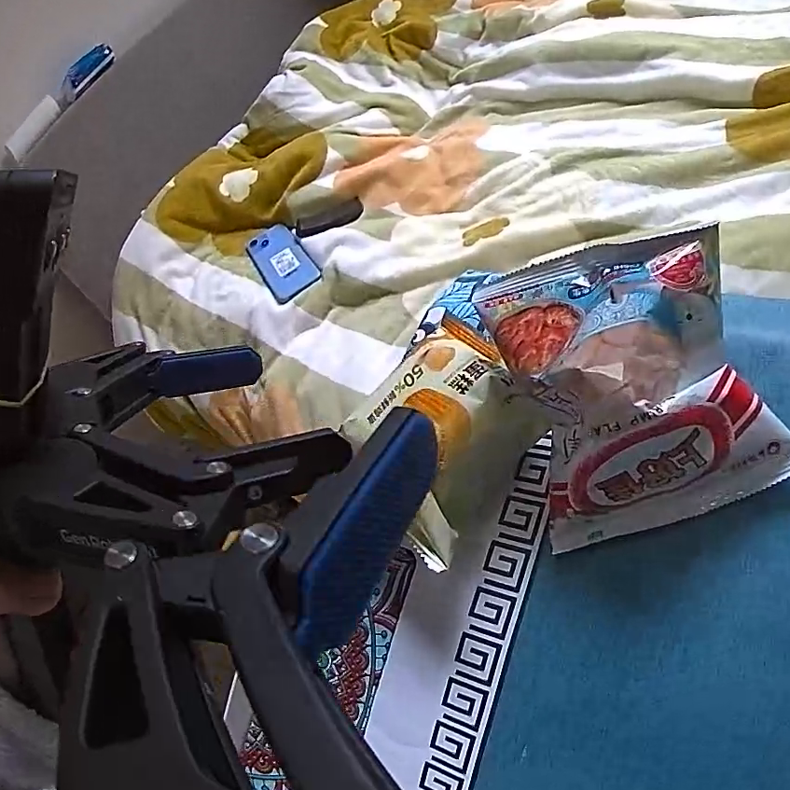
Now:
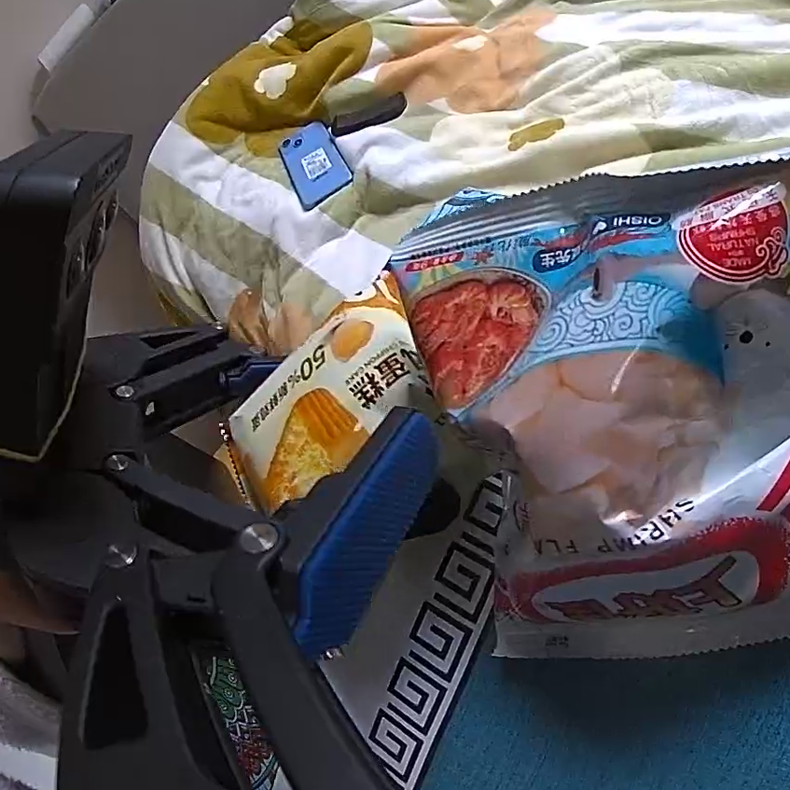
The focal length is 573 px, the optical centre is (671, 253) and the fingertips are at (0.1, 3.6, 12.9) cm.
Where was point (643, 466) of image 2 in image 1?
[647, 376]
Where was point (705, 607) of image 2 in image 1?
[687, 467]
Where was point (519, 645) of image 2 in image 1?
[569, 543]
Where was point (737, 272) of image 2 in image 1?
[680, 284]
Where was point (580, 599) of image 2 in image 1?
[617, 473]
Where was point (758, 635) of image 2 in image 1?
[720, 499]
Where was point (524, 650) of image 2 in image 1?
[573, 544]
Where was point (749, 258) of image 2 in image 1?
[686, 277]
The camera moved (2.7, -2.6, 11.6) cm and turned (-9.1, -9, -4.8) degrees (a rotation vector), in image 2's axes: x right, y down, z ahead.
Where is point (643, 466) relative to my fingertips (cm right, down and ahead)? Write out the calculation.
Same point in image 1: (647, 376)
Lens distortion: small
With the camera's turn undone = (647, 376) rotated by (9.1, 9, 4.8) degrees = (731, 285)
Disparity in y = 285 - 466 = -181 px
Pixels from centre = 285 - 253 = 32 px
Depth = (focal length * move down - pixels from centre * move ahead) / disparity = (573 * (-2.6) - 32 * 11.6) / (-181) = (-1489.8 - 371.2) / (-181) = -1861 / (-181) = 10.3 cm
Right of the camera ≈ -0.5 cm
Down from the camera ≈ 4.0 cm
From the fingertips = (right, down, depth) - fingertips = (-0.5, 4.0, 10.3) - (0.1, 3.6, 12.9) = (-0.6, 0.4, -2.6) cm
Is that point where the fingertips would close? maybe
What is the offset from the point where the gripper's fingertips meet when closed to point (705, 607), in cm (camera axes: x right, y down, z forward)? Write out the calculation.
Same point in image 1: (687, 467)
Lens distortion: too large to triangulate
Estimated depth ≈ 11.4 cm
Right of the camera ≈ 0.8 cm
Down from the camera ≈ 8.2 cm
From the fingertips = (right, down, depth) - fingertips = (0.8, 8.2, 11.4) - (0.1, 3.6, 12.9) = (0.7, 4.6, -1.5) cm
Is that point where the fingertips would close? no
